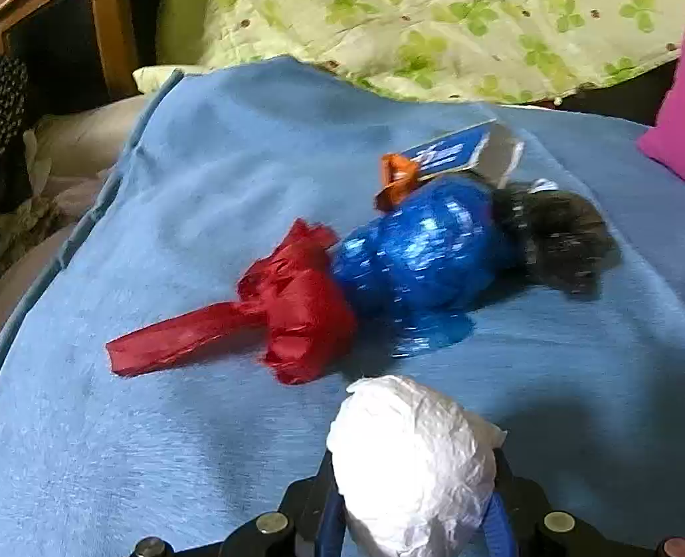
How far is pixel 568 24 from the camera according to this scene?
628 mm

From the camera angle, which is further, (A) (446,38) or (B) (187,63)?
(B) (187,63)

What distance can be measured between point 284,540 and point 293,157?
405 mm

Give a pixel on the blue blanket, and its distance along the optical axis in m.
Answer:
(643, 351), 0.179 m

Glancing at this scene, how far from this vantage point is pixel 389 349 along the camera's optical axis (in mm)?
211

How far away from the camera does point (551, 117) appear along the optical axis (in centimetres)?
54.7

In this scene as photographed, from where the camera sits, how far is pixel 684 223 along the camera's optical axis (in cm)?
27.7

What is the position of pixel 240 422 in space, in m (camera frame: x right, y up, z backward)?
(-0.051, -0.067, -0.183)

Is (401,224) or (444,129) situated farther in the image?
(444,129)

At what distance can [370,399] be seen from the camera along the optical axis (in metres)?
0.088

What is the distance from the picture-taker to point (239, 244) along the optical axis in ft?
0.998

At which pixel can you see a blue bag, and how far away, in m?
[424,252], 0.193 m

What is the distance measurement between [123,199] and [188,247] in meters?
0.185

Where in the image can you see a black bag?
(563, 238)

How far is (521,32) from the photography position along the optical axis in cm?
66.5

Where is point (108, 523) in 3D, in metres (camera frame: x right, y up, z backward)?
(-0.117, -0.107, -0.145)

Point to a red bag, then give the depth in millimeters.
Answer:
[291, 318], 181 millimeters

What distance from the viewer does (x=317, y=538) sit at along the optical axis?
6.8 centimetres

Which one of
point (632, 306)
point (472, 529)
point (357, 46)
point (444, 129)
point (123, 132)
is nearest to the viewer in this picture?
point (472, 529)

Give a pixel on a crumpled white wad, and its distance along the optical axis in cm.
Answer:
[417,478], 7.4 cm

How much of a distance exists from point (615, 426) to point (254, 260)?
0.812 ft
